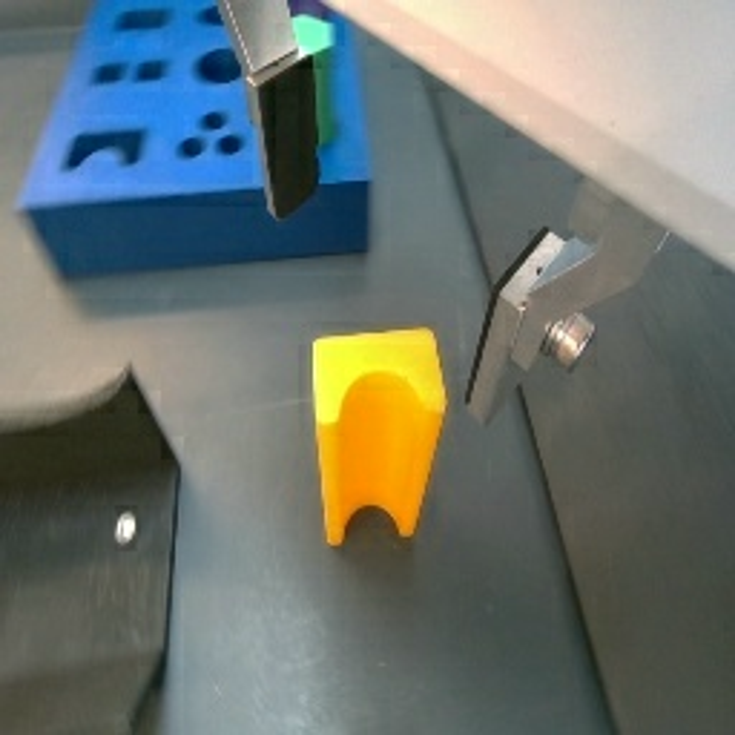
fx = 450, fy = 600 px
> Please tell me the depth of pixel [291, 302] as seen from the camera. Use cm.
Pixel [291, 302] sits about 31.5 cm away.
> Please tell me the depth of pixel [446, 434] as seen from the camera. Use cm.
Pixel [446, 434] sits about 27.2 cm away.
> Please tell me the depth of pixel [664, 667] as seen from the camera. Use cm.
Pixel [664, 667] sits about 19.1 cm away.
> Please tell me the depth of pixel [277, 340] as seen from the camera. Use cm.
Pixel [277, 340] sits about 30.1 cm away.
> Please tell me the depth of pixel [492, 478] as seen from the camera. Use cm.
Pixel [492, 478] sits about 26.0 cm away.
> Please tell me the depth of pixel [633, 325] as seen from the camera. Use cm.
Pixel [633, 325] sits about 23.5 cm away.
